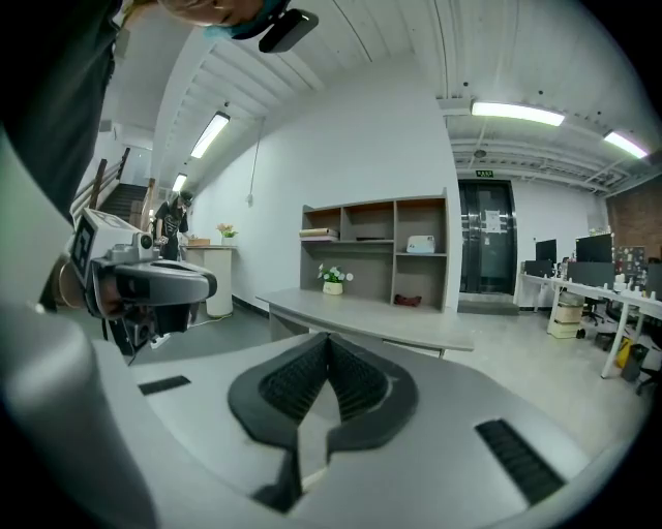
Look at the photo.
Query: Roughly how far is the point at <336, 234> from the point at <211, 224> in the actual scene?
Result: 2.7 metres
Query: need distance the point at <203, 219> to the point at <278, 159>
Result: 2.6 metres
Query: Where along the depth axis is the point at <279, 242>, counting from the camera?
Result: 1.4 metres
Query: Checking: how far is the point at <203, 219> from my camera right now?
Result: 2.8 metres
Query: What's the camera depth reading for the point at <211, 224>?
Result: 2.5 metres
